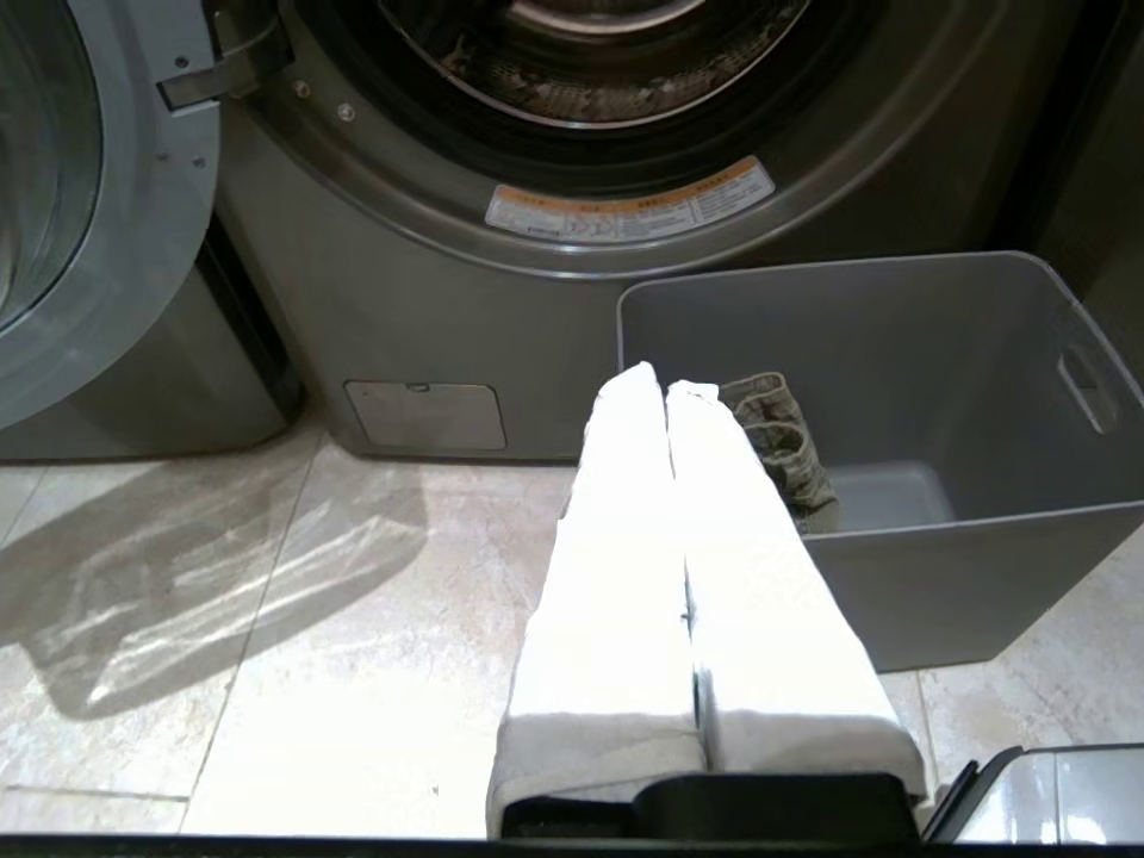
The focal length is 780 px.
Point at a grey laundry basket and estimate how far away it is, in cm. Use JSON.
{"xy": [996, 451], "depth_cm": 74.3}
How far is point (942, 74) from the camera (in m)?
0.559
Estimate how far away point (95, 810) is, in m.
0.700
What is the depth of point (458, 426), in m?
0.856
